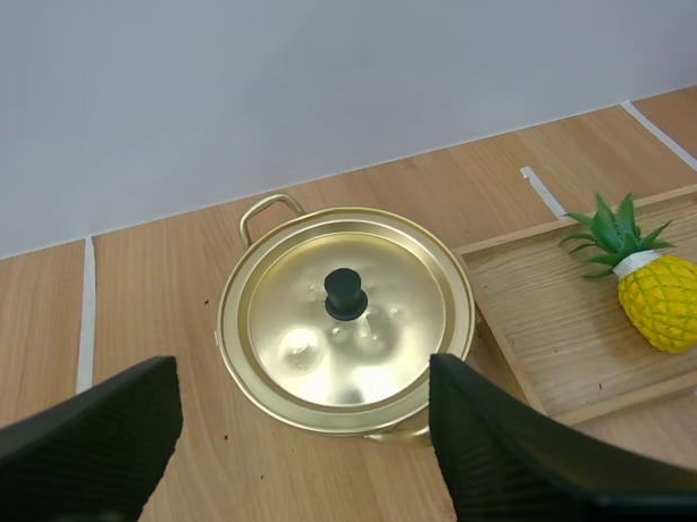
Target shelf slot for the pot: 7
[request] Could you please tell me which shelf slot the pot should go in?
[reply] The pot should go in shelf slot 7.
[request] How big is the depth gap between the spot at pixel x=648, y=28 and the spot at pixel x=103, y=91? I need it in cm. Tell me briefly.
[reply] 10.6 centimeters, approximately.
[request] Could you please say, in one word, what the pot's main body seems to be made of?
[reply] Metal
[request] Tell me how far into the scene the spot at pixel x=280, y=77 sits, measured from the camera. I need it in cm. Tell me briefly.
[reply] Its depth is about 37.5 centimeters.
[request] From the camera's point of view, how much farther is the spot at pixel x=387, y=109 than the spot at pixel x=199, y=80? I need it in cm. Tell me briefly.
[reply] Approximately 7.7 centimeters.
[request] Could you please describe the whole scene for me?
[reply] A gold-coloured pot with a matching lid and a black knob sits on a wooden surface in front of a plain pale wall. To its right is a wooden tray holding a yellow pineapple-shaped object with green leaves. Strips of white tape mark the surface, and two dark gripper fingers reach in from the bottom of the view.
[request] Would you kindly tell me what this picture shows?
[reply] It shows a lidded gold-coloured pot on a wooden surface beside a tray with a pineapple-like object, seen from above a dark two-fingered gripper.
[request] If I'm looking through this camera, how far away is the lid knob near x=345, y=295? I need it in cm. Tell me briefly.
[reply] About 27.2 centimeters from the camera.
